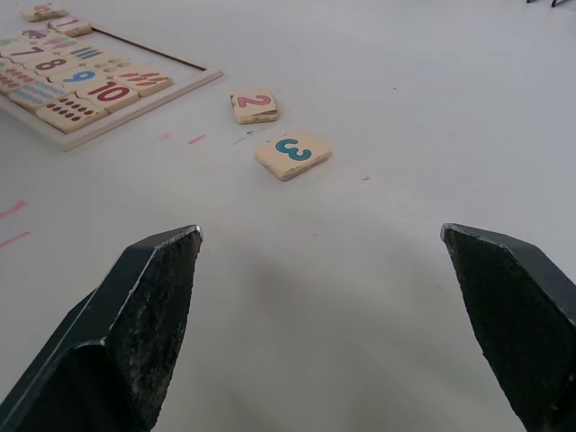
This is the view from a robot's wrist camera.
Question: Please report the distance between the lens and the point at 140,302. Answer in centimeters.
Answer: about 6.5 cm

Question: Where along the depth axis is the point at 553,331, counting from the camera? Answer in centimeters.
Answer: about 6.1 cm

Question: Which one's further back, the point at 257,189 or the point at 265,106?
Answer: the point at 265,106

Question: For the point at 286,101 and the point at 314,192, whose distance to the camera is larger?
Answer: the point at 286,101

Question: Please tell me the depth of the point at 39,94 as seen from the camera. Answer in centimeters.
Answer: about 23.3 cm

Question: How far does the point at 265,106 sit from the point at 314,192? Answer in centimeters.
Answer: about 8.1 cm

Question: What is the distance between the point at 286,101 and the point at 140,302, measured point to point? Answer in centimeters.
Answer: about 20.1 cm

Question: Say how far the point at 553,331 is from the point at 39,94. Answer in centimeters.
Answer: about 29.0 cm

